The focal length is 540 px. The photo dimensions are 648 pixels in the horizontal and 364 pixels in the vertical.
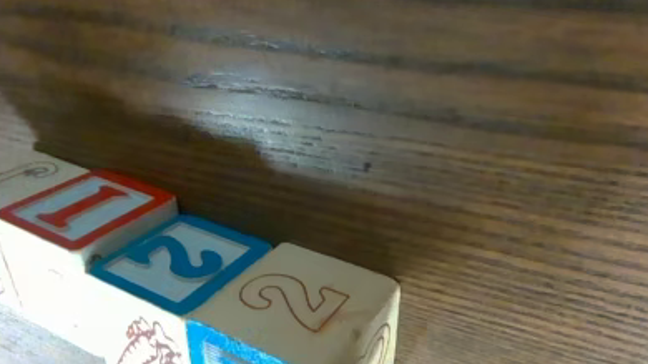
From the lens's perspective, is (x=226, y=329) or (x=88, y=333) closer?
(x=226, y=329)

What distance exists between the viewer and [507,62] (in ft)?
0.268

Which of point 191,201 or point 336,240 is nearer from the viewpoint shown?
point 336,240

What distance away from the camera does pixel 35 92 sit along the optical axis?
15.5 centimetres

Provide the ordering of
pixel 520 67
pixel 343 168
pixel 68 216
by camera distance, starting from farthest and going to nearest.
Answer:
pixel 68 216
pixel 343 168
pixel 520 67

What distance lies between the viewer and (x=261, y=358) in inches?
3.67

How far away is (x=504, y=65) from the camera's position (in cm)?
8.2

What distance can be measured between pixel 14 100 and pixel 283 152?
9.5cm

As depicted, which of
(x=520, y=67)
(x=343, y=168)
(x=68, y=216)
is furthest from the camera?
(x=68, y=216)

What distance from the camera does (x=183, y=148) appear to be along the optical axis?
0.427ft

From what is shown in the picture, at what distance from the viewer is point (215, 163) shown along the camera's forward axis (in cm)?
12.6

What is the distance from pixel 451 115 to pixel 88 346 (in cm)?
9.7

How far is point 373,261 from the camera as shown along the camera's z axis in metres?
0.111

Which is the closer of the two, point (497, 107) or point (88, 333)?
point (497, 107)

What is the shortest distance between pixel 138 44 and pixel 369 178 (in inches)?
2.44

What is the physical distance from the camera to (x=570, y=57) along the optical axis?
0.076 metres

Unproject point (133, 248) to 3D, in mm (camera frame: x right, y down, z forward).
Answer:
(-42, 15, 123)

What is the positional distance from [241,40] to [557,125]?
0.203 feet

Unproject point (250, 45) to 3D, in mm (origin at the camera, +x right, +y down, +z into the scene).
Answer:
(-14, -27, 108)

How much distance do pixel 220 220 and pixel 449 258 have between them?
59 millimetres

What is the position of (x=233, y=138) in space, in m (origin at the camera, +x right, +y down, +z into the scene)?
(-0.019, -0.009, 0.120)

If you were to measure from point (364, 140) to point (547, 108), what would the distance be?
34 mm

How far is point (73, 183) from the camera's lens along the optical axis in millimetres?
143
